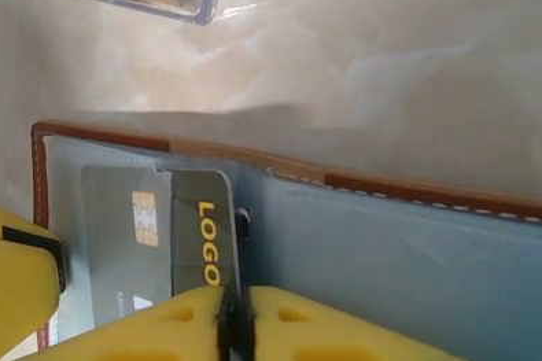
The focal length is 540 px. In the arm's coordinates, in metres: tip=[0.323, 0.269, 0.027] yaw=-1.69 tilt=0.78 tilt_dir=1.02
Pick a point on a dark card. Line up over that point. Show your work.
Dark card: pixel (155, 234)
Spot straight below the gripper: (239, 312)
Gap right in the image ≈ -0.017 m
Gap up in the image ≈ 0.011 m
Image right, in the arm's axes = (cos(yaw), sin(yaw)) = (cos(-1.69), sin(-1.69)) = (-0.119, -0.993)
Image up, in the arm's axes = (-sin(yaw), cos(yaw)) = (0.993, -0.119)
Move = gap right × image right + gap up × image up = -0.017 × (-0.119, -0.993) + 0.011 × (0.993, -0.119) = (0.013, 0.016) m
New position = tip + move = (0.323, 0.269) + (0.013, 0.016) = (0.336, 0.285) m
Length of the move = √(0.013² + 0.016²) = 0.021 m
Lined up already (within 0.02 m)? 0.021 ≥ 0.02, so no
